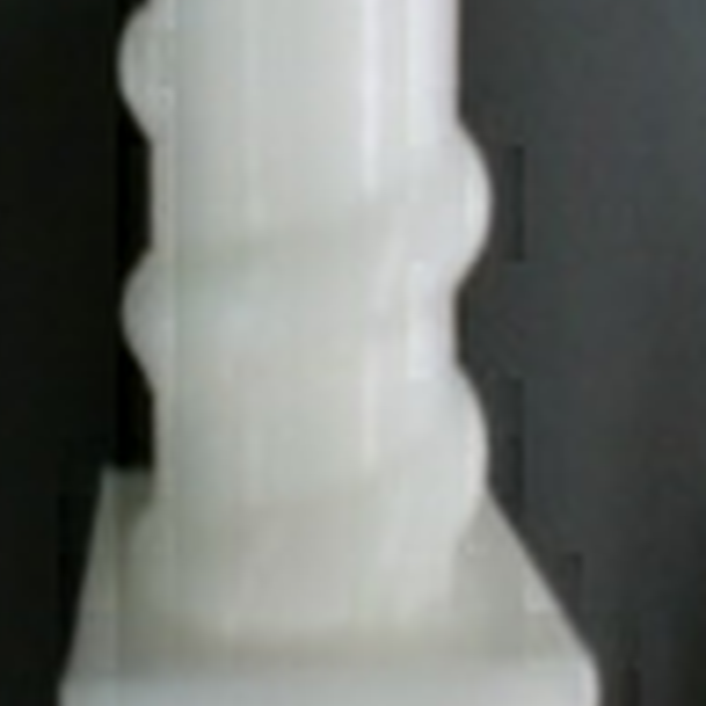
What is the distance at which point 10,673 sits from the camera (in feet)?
0.306

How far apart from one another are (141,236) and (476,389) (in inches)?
1.17

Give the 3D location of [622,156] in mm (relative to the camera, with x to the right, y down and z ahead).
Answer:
(23, -9, 101)

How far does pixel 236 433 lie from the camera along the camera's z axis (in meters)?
0.067

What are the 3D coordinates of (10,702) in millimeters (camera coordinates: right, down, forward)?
(-28, 16, 94)

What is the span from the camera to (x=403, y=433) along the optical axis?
0.223ft

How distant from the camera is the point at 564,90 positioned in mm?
100

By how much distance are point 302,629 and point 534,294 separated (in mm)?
40

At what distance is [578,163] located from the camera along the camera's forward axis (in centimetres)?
10.0

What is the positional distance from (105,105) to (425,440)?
0.036 metres

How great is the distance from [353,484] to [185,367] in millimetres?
11

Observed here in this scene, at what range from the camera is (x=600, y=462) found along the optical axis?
103mm

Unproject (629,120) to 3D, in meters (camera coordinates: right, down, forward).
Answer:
(0.023, -0.011, 0.101)

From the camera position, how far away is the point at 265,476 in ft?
0.218

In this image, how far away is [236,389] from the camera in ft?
0.218

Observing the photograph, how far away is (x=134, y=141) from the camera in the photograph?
3.63 inches

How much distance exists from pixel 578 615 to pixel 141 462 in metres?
0.039
